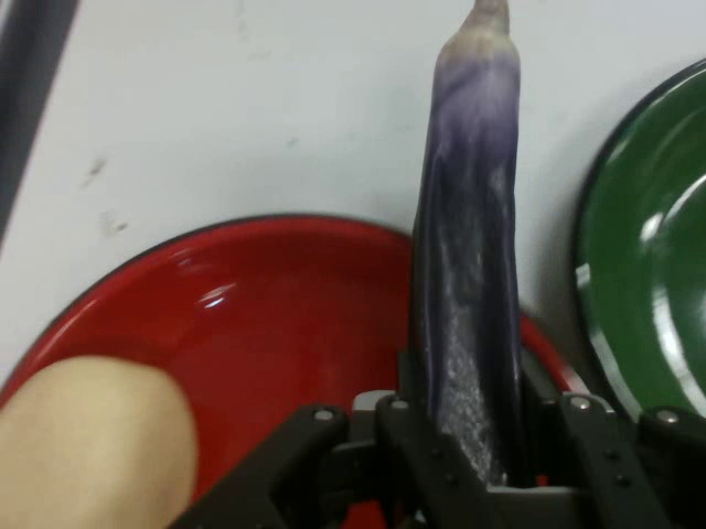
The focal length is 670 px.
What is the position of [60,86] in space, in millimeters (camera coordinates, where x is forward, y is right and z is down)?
(324, -141, -86)

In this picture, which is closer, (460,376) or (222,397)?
(460,376)

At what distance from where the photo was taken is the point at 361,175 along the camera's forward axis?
0.986ft

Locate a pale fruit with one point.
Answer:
(94, 446)

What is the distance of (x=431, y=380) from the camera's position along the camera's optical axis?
16.1 cm

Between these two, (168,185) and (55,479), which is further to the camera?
(168,185)

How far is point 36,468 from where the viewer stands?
211 mm

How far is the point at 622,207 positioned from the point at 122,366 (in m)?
0.200

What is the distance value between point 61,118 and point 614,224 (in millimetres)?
254

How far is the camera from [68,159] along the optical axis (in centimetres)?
31.4

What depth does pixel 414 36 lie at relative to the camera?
32.3 centimetres

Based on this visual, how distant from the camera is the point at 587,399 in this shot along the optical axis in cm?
13.6

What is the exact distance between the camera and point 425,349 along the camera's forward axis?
16.4cm

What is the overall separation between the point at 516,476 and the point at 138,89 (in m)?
0.253

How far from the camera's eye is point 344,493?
0.135 m

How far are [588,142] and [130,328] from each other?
210 millimetres

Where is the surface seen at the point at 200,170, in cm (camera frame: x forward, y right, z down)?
(30.5, -7.0, -4.3)

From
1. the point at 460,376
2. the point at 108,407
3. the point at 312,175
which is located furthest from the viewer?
the point at 312,175
